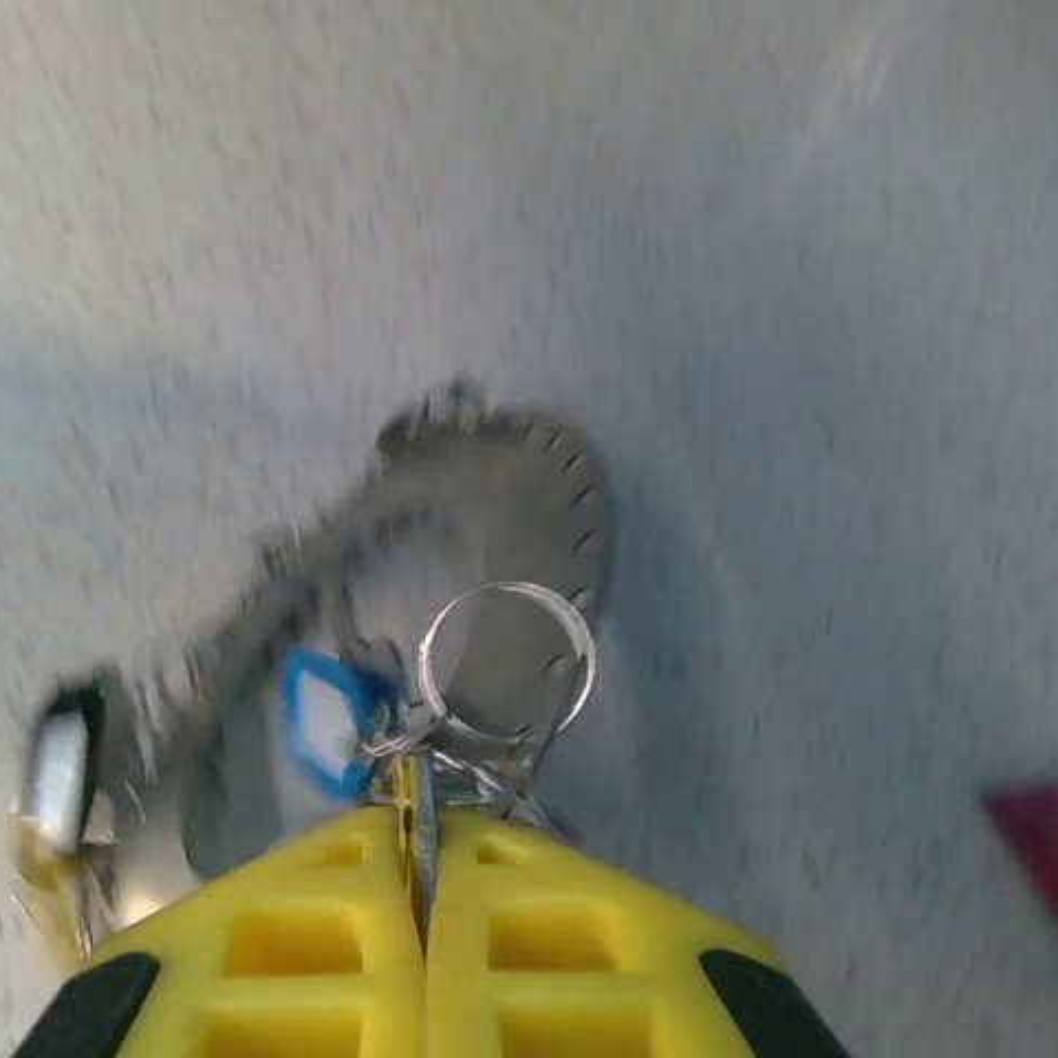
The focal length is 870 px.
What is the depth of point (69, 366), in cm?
26.7
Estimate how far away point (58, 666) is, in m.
0.227
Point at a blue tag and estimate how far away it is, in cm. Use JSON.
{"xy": [333, 699], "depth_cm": 21.6}
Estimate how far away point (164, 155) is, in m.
0.309
